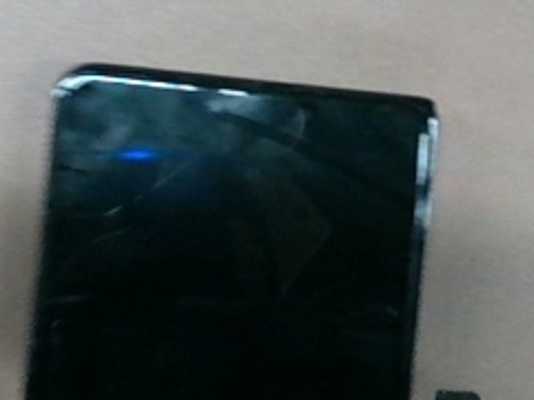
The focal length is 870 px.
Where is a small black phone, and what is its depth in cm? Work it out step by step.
Location: (232, 272)
Edges: (31, 333), (409, 371)
Size in the image = √((409 - 31)² + (371 - 333)²) = 380 px
Physical size ≈ 6.7 cm
Depth = focal length · physical size / size in the image = 870 · 6.7 / 380 = 15.3 cm
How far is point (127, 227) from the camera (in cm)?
14.9
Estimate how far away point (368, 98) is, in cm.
15.3
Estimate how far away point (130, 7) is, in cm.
16.9
